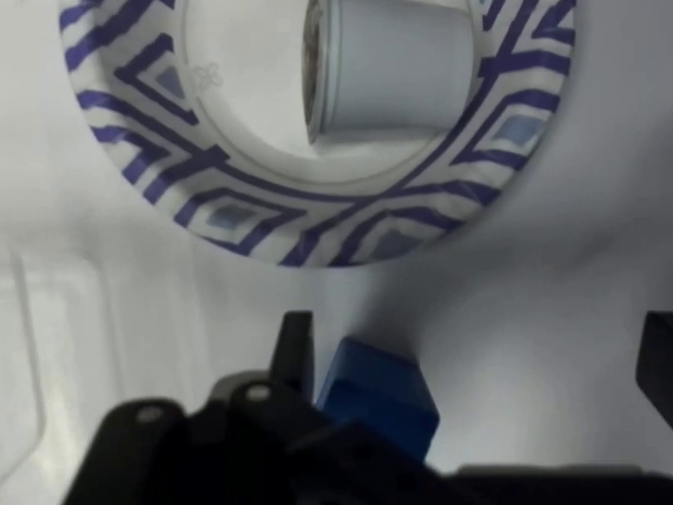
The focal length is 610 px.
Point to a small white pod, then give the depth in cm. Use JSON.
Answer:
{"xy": [397, 65], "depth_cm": 16.5}

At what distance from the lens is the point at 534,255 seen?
0.21 metres

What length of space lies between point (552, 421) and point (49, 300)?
0.606 ft

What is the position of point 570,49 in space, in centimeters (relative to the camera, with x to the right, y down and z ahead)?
(6.7, -5.9, 17.4)

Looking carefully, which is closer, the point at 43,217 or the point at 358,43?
the point at 358,43

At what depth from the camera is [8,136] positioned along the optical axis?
215 mm

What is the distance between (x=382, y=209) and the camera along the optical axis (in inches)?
7.10

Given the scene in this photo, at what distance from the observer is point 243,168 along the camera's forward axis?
20.4cm

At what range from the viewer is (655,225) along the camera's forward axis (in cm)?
21.3

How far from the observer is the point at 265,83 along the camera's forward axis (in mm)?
209

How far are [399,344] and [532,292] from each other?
51 millimetres

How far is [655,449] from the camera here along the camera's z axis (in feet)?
0.71

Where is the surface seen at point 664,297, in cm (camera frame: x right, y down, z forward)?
(11.8, 1.6, 21.4)

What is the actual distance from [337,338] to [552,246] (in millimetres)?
84

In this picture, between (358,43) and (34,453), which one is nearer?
(358,43)

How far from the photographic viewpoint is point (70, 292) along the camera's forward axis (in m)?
0.22

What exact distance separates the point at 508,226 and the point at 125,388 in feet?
0.48

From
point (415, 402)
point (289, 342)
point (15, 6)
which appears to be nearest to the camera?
point (289, 342)
